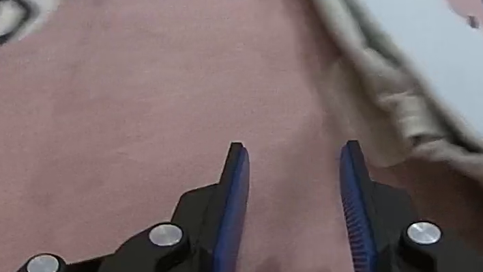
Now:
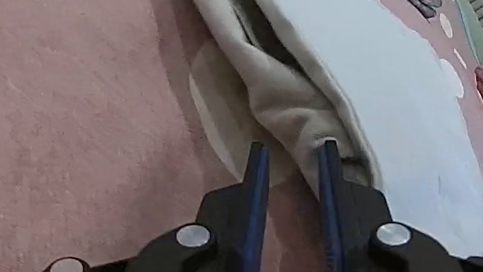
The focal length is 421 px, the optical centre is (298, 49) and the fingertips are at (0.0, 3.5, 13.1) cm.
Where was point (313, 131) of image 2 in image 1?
[407, 114]
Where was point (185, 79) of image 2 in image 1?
[322, 83]
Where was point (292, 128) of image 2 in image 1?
[395, 112]
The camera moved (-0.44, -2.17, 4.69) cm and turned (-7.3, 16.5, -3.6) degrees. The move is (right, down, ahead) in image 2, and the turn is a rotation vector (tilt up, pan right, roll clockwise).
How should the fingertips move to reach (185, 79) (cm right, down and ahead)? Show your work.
Match in image 1: (322, 83)
Lens distortion: small
Without the rotation = (322, 83) rotated by (7.3, -16.5, 3.6) degrees = (198, 27)
Parallax in y = 27 - 79 = -52 px
Pixels from centre = 27 - 49 = -22 px
Depth = (focal length * move down - pixels from centre * move ahead) / parallax = (421 * (-2.17) - (-22) * 4.69) / (-52) = (-913.57 - (-103.18)) / (-52) = -810.39 / (-52) = 15.6 cm
Right of the camera = (x - centre x) * depth / focal length = (185 - 298) * 15.6 / 421 = -4.2 cm
Down from the camera = (y - centre y) * depth / focal length = (79 - 49) * 15.6 / 421 = 1.1 cm
Offset = (right, down, depth) - fingertips = (-4.2, 1.1, 15.6) - (0.0, 3.5, 13.1) = (-4.2, -2.4, 2.5) cm
Between the fingers? no
